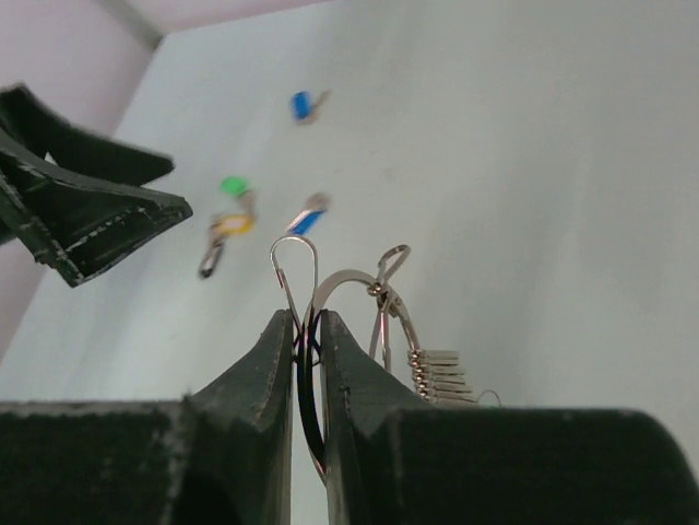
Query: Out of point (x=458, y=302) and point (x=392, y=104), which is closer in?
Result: point (x=458, y=302)
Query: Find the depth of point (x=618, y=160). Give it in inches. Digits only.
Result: 15.9
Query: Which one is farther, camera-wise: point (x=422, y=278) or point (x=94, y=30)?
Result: point (x=94, y=30)
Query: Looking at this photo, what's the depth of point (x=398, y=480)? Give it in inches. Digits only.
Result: 1.3
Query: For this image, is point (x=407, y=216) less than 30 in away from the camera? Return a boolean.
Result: true
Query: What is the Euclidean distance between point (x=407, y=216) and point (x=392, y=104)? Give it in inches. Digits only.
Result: 5.8
